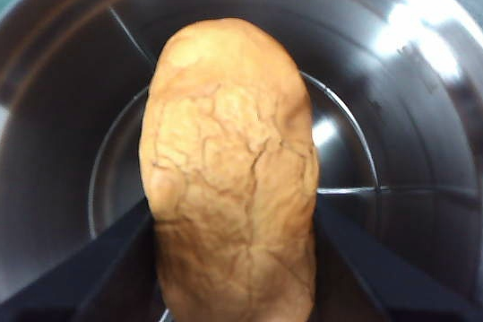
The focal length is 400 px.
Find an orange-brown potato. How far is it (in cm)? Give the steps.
Position in the image: (228, 169)
Edges: (140, 169), (318, 169)
Apparent span = 318 - 140 = 178 px
Physical span ≈ 4.6 cm
Depth = focal length × physical span / apparent span = 400 × 4.6 / 178 = 10.3 cm
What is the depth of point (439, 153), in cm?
11.5
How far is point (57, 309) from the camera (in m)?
0.067
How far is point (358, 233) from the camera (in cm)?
9.1
